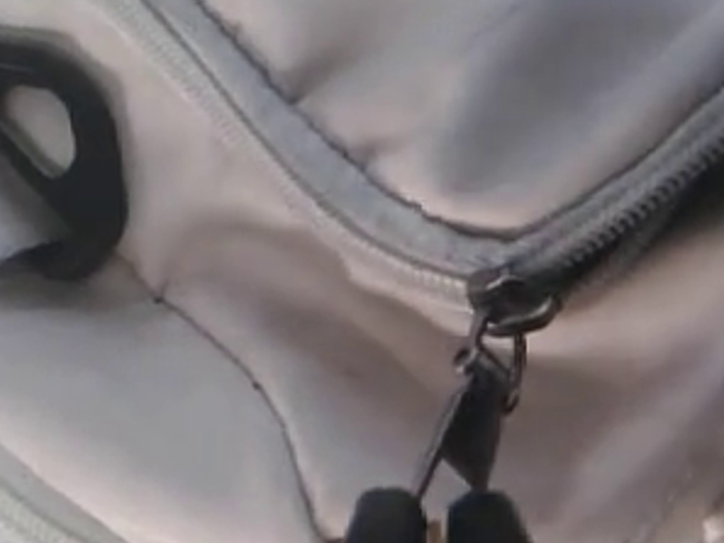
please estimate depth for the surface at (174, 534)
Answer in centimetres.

About 16.0 centimetres from the camera.

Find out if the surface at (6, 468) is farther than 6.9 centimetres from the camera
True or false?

true

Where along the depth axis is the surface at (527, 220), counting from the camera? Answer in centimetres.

Depth: 14.8 centimetres.

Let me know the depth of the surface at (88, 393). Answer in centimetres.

Approximately 17.3 centimetres.

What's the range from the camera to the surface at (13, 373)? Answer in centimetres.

It's 17.4 centimetres away.

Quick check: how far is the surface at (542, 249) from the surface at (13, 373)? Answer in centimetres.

It comes to 7.9 centimetres.

